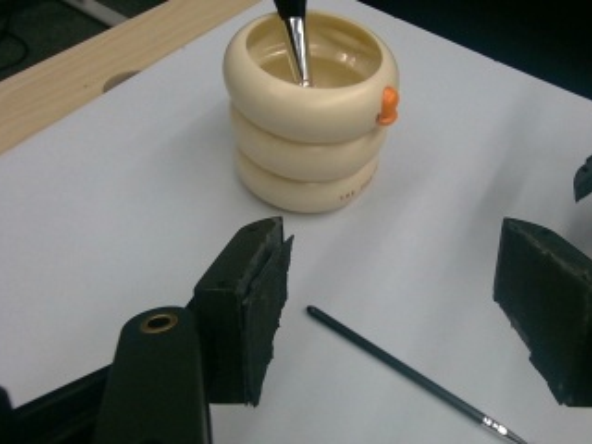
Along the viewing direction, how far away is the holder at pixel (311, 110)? 205 mm
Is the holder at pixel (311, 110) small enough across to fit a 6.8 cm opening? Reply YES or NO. NO
